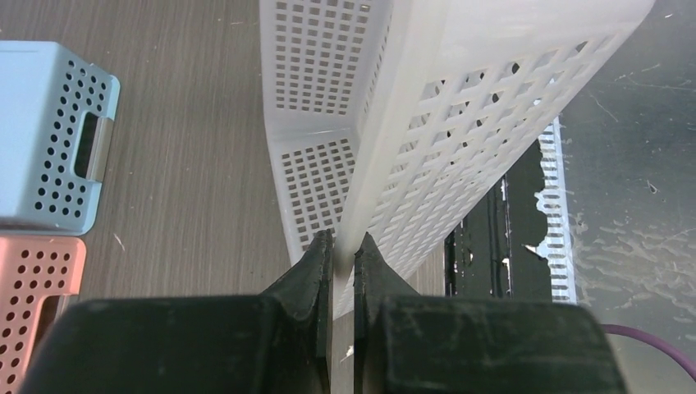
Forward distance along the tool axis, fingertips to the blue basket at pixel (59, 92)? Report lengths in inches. 9.7 in.
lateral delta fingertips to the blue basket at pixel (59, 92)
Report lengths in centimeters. 30.7 cm to the left.
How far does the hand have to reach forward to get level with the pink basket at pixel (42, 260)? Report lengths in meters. 0.103 m.
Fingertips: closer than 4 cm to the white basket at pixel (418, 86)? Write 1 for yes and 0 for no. 0
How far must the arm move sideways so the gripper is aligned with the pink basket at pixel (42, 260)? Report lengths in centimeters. 31.4 cm to the left.
